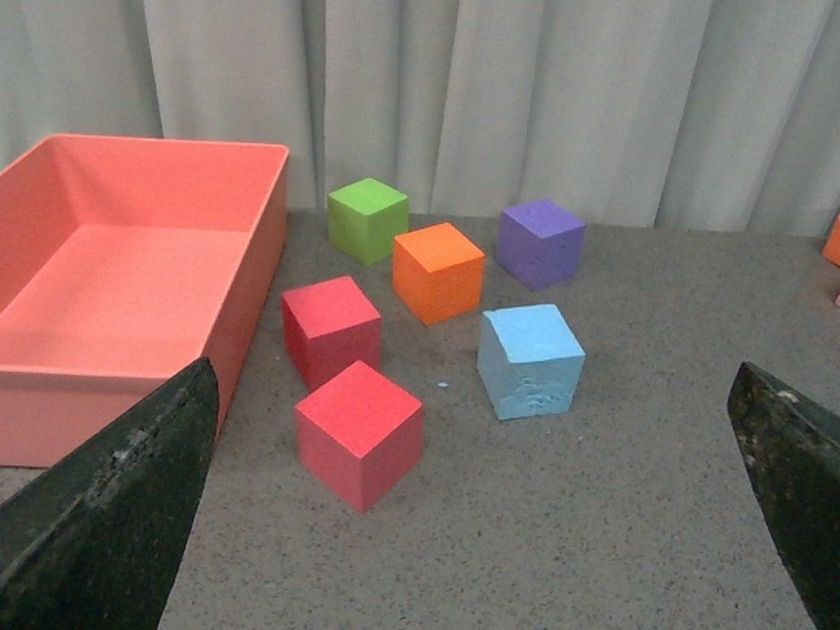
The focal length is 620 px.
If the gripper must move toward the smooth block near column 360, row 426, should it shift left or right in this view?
left
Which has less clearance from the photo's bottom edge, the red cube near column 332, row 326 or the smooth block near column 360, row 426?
the smooth block
